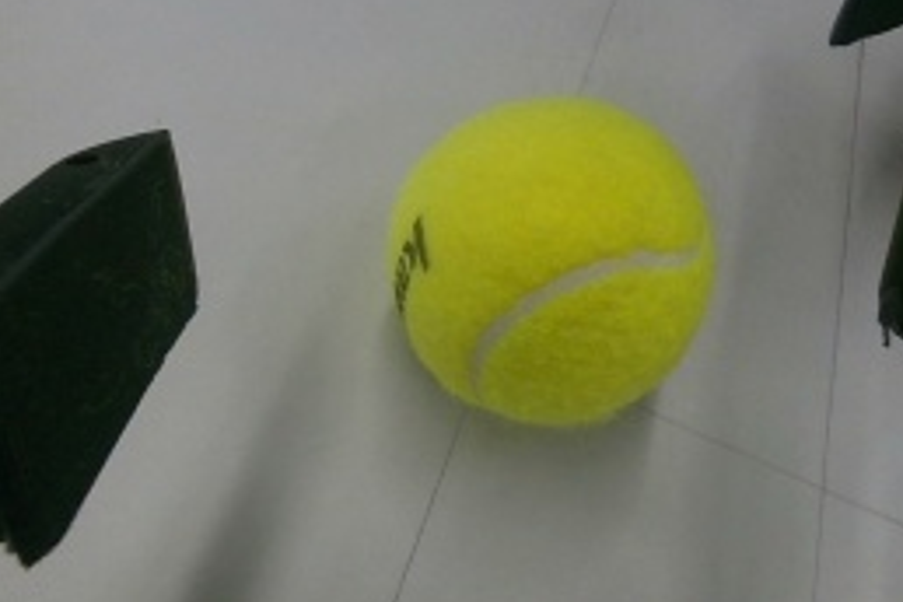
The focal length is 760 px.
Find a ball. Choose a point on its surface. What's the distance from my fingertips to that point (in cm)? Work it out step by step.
Where the fingertips would meet: pixel (522, 198), depth ≈ 10.8 cm
Ball: pixel (554, 264), depth ≈ 12.9 cm
Forward = object depth - fingertip depth = 12.9 - 10.8 = 2.1 cm
Right of the fingertips ≈ 0.6 cm
Down from the fingertips ≈ 1.0 cm
Distance = √(forward² + right² + down²) = √(2.1² + 0.6² + 1.0²) = 2.4 cm
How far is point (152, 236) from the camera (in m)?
0.084
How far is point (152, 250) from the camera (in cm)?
8.4
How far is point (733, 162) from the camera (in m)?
0.238
